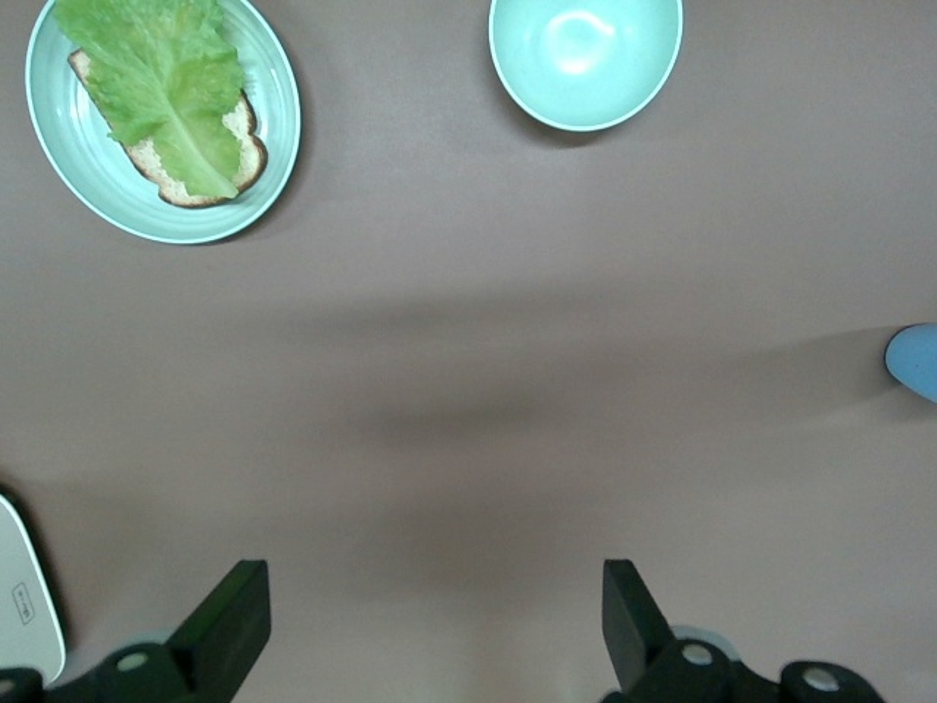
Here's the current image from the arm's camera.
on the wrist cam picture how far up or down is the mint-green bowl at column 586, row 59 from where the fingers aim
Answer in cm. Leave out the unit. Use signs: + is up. 26.7
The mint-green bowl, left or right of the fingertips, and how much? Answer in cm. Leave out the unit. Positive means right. 9.7
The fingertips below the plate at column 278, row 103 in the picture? yes
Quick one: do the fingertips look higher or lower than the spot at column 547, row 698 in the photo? higher
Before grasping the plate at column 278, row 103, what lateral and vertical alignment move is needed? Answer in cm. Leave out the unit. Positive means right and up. (-14.1, 23.5)
